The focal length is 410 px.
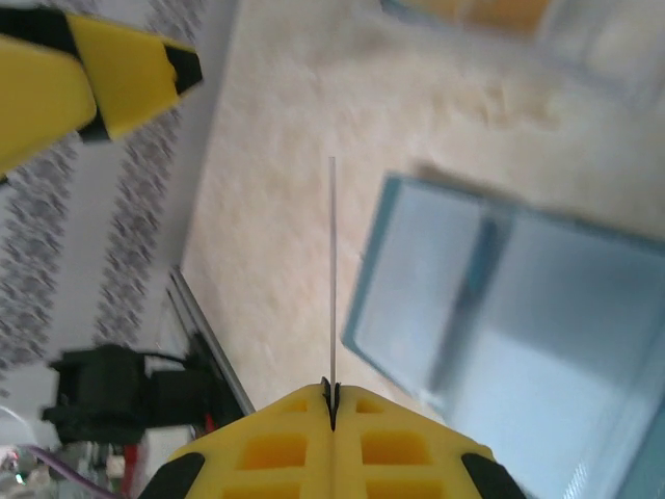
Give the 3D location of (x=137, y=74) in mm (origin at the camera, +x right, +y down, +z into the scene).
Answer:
(-92, -85, 191)

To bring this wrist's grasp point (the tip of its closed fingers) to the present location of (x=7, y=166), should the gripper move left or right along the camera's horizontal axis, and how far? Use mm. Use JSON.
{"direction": "left", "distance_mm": 81}

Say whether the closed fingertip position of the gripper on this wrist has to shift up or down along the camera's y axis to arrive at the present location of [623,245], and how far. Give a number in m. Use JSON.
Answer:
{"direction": "up", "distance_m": 0.038}

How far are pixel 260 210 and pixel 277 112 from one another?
0.099 meters

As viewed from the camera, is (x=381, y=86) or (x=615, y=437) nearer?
(x=615, y=437)

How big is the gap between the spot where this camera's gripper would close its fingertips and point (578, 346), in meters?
0.097

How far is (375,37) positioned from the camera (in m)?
0.281

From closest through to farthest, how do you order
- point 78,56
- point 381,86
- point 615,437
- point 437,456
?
1. point 437,456
2. point 615,437
3. point 78,56
4. point 381,86

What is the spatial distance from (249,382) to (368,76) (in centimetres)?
28.2

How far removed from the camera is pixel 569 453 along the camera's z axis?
0.139 metres

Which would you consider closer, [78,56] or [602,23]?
[602,23]

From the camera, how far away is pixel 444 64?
22.3 centimetres

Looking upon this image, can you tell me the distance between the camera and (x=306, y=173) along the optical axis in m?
0.342

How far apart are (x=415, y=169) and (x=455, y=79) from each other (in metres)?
0.051

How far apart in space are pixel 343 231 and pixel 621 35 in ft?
0.592

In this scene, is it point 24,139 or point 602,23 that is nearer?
point 24,139

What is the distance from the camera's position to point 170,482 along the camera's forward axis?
56 millimetres

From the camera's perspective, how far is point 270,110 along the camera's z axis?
0.424 m

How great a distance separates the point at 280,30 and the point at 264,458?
0.455 m

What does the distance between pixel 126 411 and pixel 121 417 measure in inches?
0.44

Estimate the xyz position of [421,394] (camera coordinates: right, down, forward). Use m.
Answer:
(0.043, 0.069, 0.200)

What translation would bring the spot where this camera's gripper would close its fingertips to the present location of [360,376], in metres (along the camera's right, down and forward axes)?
(0.016, 0.040, 0.156)

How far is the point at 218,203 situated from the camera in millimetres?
536

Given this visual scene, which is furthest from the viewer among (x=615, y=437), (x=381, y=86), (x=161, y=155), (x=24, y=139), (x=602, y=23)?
(x=161, y=155)

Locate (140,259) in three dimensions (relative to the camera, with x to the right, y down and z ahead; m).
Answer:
(-0.319, 0.009, 0.676)

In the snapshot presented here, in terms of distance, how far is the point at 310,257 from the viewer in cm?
31.8

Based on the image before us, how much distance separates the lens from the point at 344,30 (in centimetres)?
31.8
